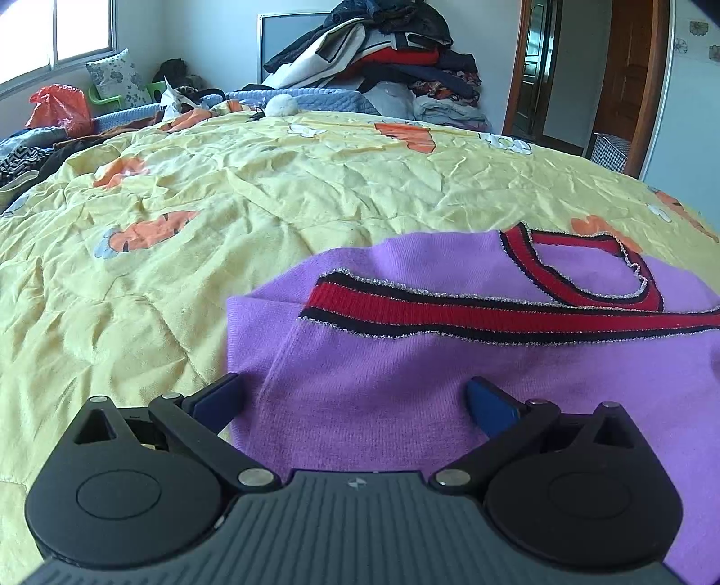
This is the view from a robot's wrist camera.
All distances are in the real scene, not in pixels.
**Question:** Straight-line distance, point column 633, row 308 to point column 547, row 44?
**Answer:** 4.18m

**Question:** Straight-line distance, point column 282, row 56 to point column 320, row 55?
**Answer:** 0.49m

**Question:** Straight-line distance, point column 258, row 37 to point column 330, row 395?
**Answer:** 2.62m

**Question:** Are the camera and point column 547, row 44 less than 2m apart? Return a boolean.
**Answer:** false

**Question:** distance from camera to point column 320, row 55?
**Answer:** 1.28m

**Question:** So how far away from us is point column 490, row 35 in this picture?
**Answer:** 1.51m

**Question:** Quick one: how much further out is point column 258, row 37 than point column 330, row 395?
**Answer:** 1.64m

